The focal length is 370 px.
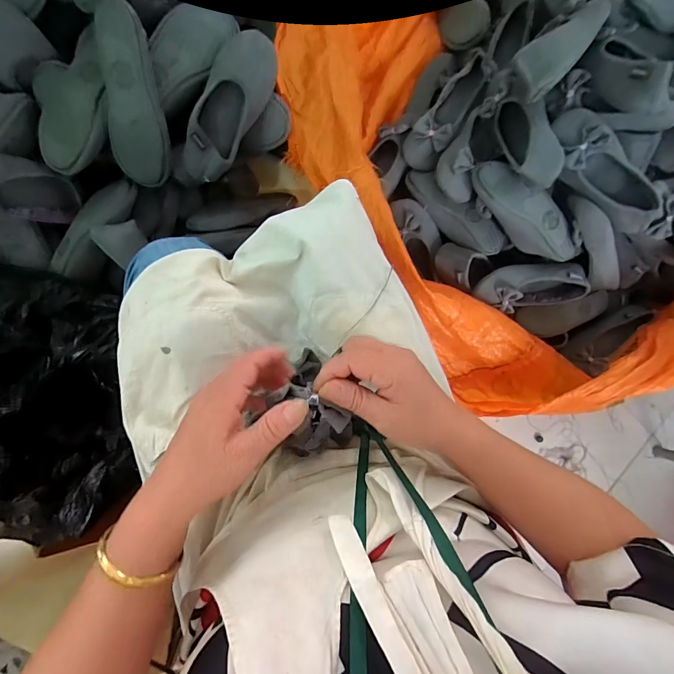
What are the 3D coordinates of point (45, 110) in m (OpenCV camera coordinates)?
(-0.469, -0.364, 0.588)

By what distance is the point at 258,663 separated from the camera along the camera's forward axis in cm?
18.6

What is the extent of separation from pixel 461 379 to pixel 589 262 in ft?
1.102

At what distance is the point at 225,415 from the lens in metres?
0.263

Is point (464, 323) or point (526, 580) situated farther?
point (464, 323)

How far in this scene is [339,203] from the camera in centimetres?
42.8

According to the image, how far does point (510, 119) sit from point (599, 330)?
0.483 metres

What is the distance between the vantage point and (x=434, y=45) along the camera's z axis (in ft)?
2.638

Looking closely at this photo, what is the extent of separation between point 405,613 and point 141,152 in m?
0.705

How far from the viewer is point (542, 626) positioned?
178mm

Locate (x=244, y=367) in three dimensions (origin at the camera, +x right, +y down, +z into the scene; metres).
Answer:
(-0.072, 0.024, 0.287)

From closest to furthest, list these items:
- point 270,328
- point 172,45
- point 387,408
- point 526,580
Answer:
1. point 526,580
2. point 387,408
3. point 270,328
4. point 172,45

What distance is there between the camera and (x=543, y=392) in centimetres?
78.2

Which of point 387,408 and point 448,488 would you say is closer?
point 387,408

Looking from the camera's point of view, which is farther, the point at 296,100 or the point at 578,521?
the point at 296,100

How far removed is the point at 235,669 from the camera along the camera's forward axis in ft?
0.611

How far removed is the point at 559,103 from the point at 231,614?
2.824 feet

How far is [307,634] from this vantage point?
0.196m

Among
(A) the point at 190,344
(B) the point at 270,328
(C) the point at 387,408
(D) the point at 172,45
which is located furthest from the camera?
(D) the point at 172,45

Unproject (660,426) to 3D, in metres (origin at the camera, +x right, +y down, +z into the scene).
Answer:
(0.835, 0.232, 0.944)

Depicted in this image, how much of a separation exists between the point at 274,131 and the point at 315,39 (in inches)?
8.12

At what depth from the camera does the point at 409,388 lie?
28.6 cm

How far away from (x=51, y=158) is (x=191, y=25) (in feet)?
1.012
